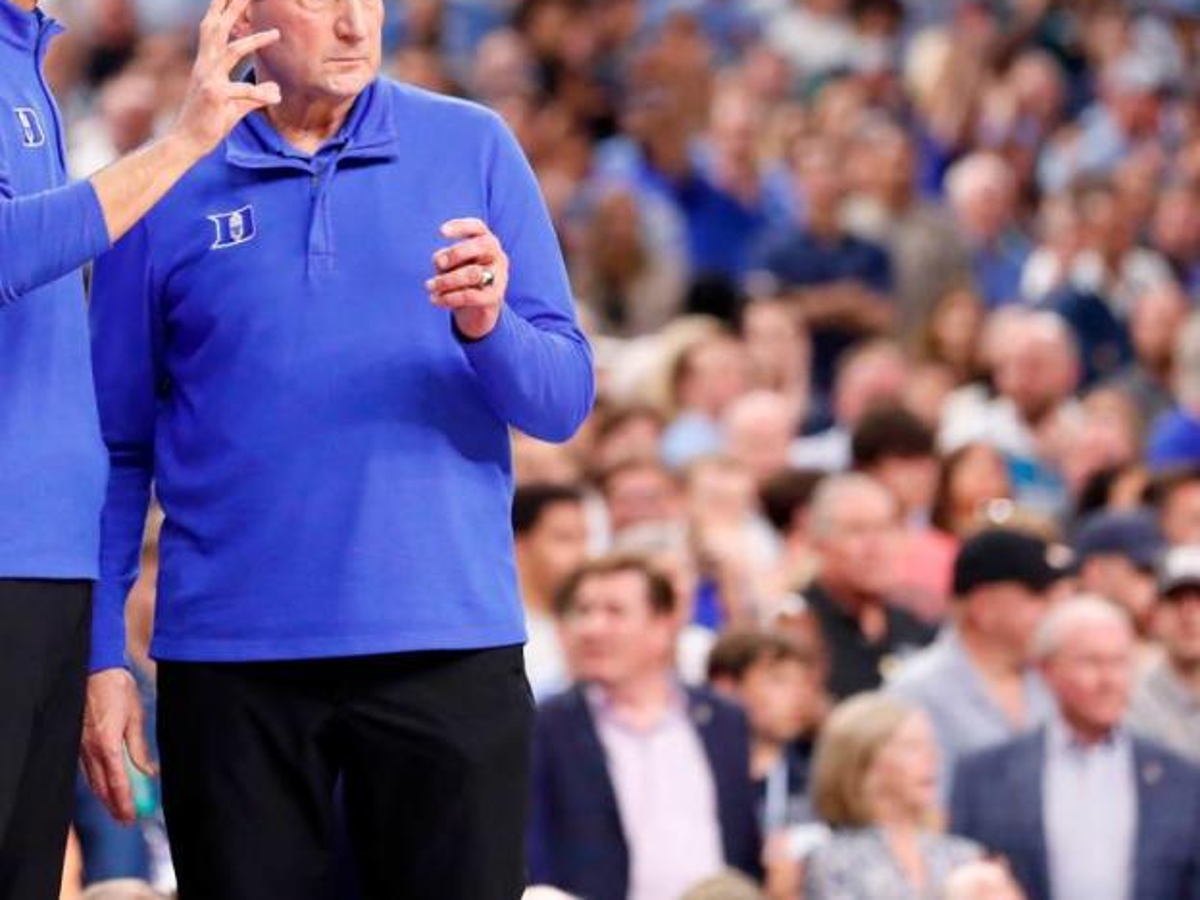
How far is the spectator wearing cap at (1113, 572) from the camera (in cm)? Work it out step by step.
Opposite edges: (1139, 511), (1139, 632)
Physical size ≈ 32.3 cm
Apparent size = 632 − 511 = 121 px
Focal length ≈ 7060 px
Distance = focal length × physical size ÷ apparent size = 7060 × 32.3 ÷ 121 = 1884.6 cm
